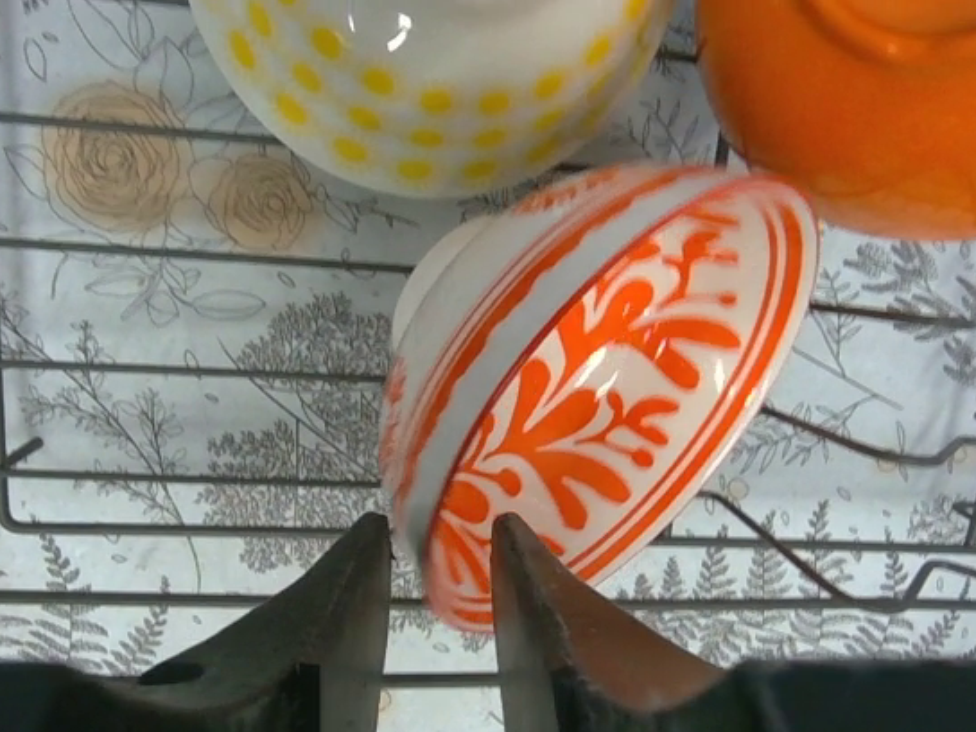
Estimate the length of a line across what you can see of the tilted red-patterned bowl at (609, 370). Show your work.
Actual span ~ 9.5 cm
Opposite edges: (381, 470), (813, 279)
Apparent span = sqrt((813 - 381)**2 + (470 - 279)**2) = 472 px
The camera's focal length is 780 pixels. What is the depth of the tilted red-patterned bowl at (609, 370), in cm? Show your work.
Distance = focal length * actual span / apparent span = 780 * 9.5 / 472 = 15.7 cm
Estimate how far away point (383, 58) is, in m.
0.151
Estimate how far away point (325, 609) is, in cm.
9.4
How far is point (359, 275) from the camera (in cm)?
22.9
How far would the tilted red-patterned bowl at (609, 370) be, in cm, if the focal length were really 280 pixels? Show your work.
Distance = focal length * actual span / apparent span = 280 * 9.5 / 472 = 5.6 cm
